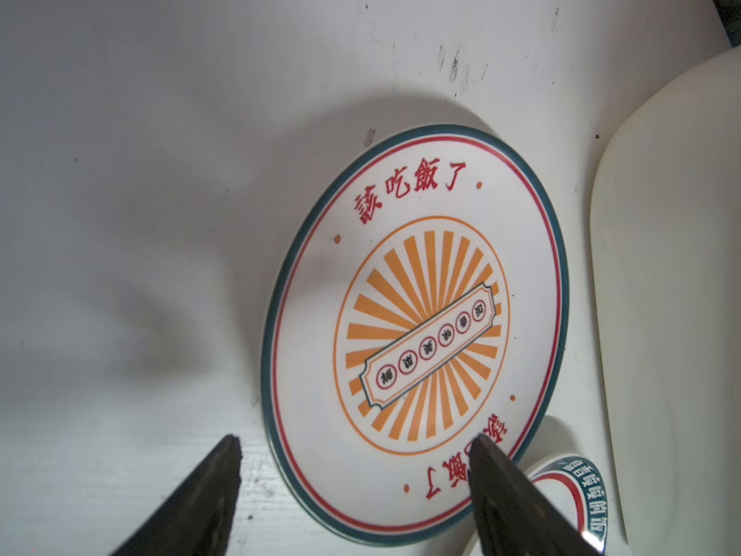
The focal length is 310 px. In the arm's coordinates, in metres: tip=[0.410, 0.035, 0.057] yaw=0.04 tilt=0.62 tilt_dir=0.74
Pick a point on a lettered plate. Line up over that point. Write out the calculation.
Lettered plate: at (415, 337)
Spot straight below the gripper: (305, 397)
Error right in the picture ≈ 0.058 m
Error up in the picture ≈ 0.016 m
Picture right, in the arm's axes = (cos(yaw), sin(yaw)) = (cos(0.04), sin(0.04)) = (0.999, 0.040)
Picture up, in the arm's axes = (-sin(yaw), cos(yaw)) = (-0.040, 0.999)
Move = error right × picture right + error up × picture up = 0.058 × (0.999, 0.040) + 0.016 × (-0.040, 0.999) = (0.057, 0.018) m
New position = tip + move = (0.410, 0.035) + (0.057, 0.018) = (0.467, 0.053) m
Distance to move = √(0.057² + 0.018²) = 0.060 m
Lined up before the move (within 0.02 m)? 0.060 ≥ 0.02, so no
